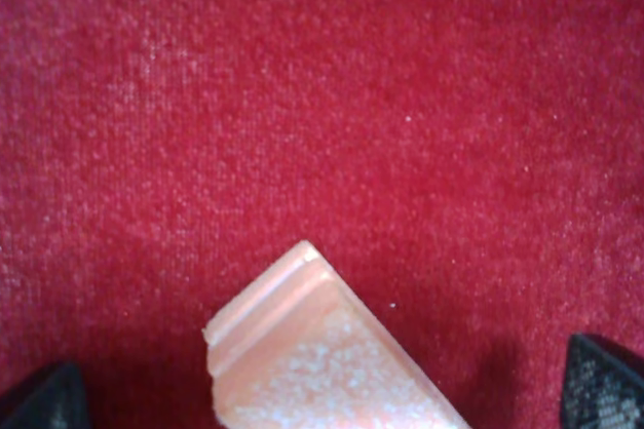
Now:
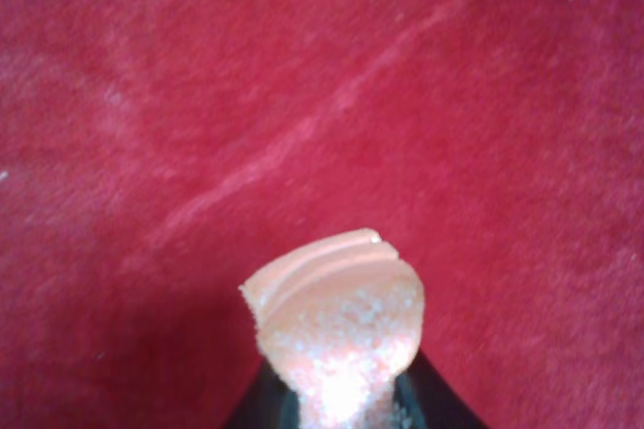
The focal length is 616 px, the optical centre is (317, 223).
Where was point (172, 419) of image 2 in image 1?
out of view
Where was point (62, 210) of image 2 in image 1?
out of view
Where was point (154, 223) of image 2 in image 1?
out of view
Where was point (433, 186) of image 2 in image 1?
out of view
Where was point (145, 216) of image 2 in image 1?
out of view
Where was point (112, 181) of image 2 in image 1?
out of view
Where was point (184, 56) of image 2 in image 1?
out of view
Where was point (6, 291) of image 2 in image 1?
out of view
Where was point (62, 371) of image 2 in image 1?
out of view
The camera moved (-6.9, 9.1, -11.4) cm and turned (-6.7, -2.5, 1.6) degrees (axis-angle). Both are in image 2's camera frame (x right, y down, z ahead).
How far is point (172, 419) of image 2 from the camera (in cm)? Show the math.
In image 1: out of view, so can't triangulate
Depth by eye ≈ 28.9 cm
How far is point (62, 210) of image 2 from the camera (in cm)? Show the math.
In image 1: out of view, so can't triangulate
Depth by eye ≈ 24.3 cm
